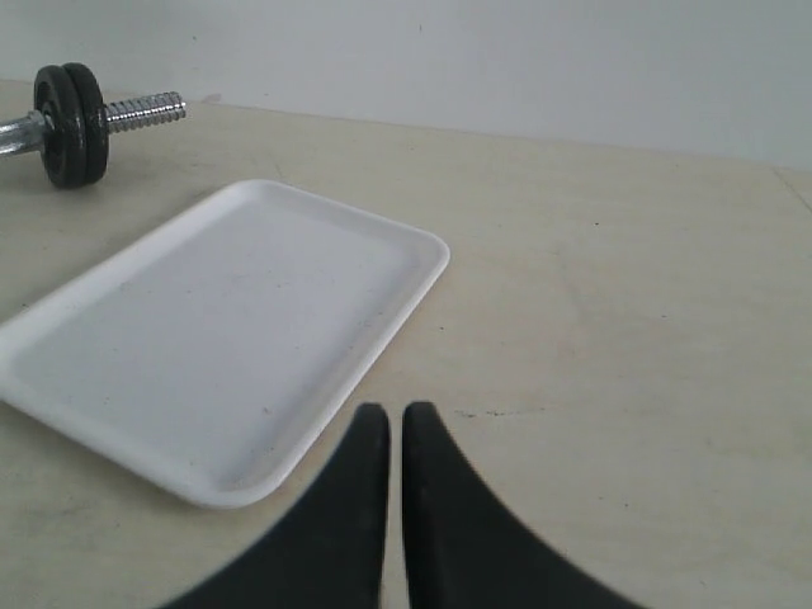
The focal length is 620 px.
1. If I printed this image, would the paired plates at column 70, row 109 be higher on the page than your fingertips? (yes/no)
Yes.
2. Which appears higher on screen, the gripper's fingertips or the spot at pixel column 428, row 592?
The gripper's fingertips.
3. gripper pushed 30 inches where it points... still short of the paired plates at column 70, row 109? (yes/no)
No.
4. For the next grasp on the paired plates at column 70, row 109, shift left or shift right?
Left.
